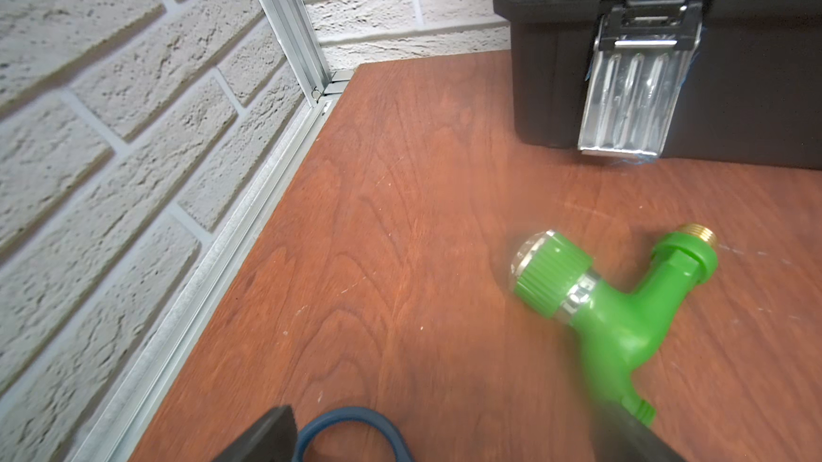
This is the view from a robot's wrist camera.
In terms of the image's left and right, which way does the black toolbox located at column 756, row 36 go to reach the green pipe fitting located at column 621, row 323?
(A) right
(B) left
(B)

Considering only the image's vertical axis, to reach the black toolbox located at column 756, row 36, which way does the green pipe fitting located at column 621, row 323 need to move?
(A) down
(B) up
(B)

